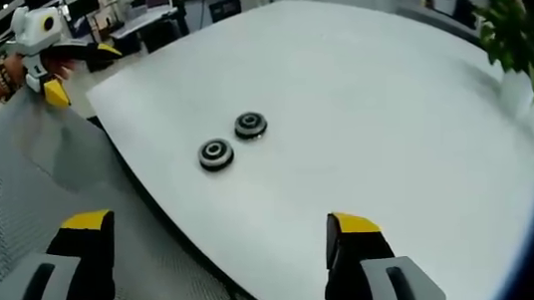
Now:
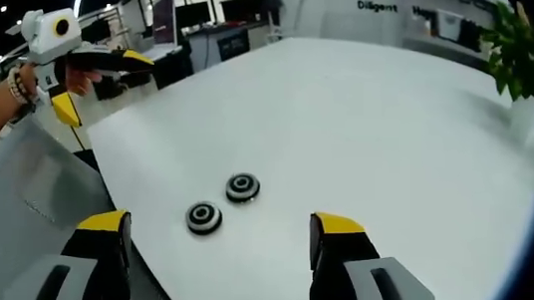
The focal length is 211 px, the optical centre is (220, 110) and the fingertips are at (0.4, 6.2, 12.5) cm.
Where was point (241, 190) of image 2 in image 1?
[249, 127]
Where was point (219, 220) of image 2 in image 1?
[231, 156]
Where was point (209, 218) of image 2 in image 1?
[221, 154]
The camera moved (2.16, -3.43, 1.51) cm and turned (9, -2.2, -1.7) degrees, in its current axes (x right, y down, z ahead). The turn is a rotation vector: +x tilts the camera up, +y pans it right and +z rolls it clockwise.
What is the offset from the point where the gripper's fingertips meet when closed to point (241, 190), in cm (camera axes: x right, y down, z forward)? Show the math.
Same point in image 1: (249, 127)
Lens distortion: too large to triangulate
Depth by eye: about 24.9 cm
Right of the camera: about 2.6 cm
Down from the camera: about 10.1 cm
From the fingertips = (right, down, depth) - fingertips = (2.6, 10.1, 24.9) - (0.4, 6.2, 12.5) = (2.2, 3.9, 12.4) cm
Between the fingers? no
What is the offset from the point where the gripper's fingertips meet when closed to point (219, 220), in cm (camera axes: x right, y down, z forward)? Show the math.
Same point in image 1: (231, 156)
Lens distortion: too large to triangulate
Depth by eye: about 22.3 cm
Right of the camera: about -0.2 cm
Down from the camera: about 12.9 cm
From the fingertips = (right, down, depth) - fingertips = (-0.2, 12.9, 22.3) - (0.4, 6.2, 12.5) = (-0.6, 6.7, 9.8) cm
Between the fingers? no
